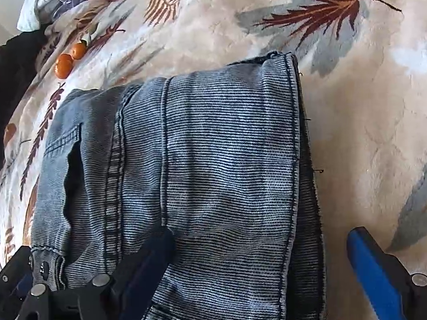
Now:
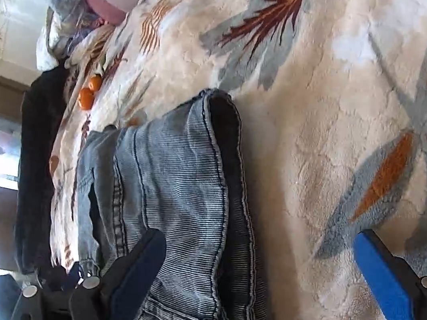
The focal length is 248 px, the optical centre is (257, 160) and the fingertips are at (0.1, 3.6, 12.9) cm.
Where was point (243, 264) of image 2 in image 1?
[312, 260]
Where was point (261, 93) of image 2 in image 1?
[316, 79]
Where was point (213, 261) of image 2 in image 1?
[284, 254]
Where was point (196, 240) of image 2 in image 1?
[244, 229]
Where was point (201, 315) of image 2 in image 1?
out of view
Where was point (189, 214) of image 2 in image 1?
[234, 195]
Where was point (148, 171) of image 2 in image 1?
[181, 131]
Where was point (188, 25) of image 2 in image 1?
[222, 1]
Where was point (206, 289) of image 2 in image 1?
[269, 294]
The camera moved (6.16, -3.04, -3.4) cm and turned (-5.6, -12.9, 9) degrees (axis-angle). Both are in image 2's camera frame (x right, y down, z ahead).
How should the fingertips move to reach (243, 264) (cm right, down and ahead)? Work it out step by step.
Match in image 1: (312, 260)
Lens distortion: noticeable, but triangulation still works here
Without the rotation = (312, 260) rotated by (5.6, 12.9, -9) degrees = (386, 225)
Parallax in x = 386 - 243 = 143 px
Pixels from centre = 386 - 257 = 129 px
Depth = (focal length * move right - pixels from centre * move ahead) / parallax = (248 * 6.16 - 129 * (-3.4)) / 143 = (1527.68 - (-438.6)) / 143 = 1966.28 / 143 = 13.8 cm
Right of the camera ~ -0.8 cm
Down from the camera ~ 6.2 cm
From the fingertips = (right, down, depth) - fingertips = (-0.8, 6.2, 13.8) - (0.1, 3.6, 12.9) = (-0.9, 2.6, 0.9) cm
If I closed now, would that point be between the fingertips? no
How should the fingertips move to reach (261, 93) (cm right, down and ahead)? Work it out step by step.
Match in image 1: (316, 79)
Lens distortion: small
Without the rotation = (316, 79) rotated by (5.6, 12.9, -9) degrees = (365, 29)
Parallax in x = 365 - 261 = 104 px
Pixels from centre = 365 - 257 = 108 px
Depth = (focal length * move right - pixels from centre * move ahead) / parallax = (248 * 6.16 - 108 * (-3.4)) / 104 = (1527.68 - (-367.2)) / 104 = 1894.88 / 104 = 18.2 cm
Right of the camera = (x - centre x) * depth / focal length = (261 - 257) * 18.2 / 248 = 0.3 cm
Down from the camera = (y - centre y) * depth / focal length = (93 - 160) * 18.2 / 248 = -4.9 cm
From the fingertips = (right, down, depth) - fingertips = (0.3, -4.9, 18.2) - (0.1, 3.6, 12.9) = (0.2, -8.5, 5.3) cm
If I closed now, would that point be between the fingertips? no
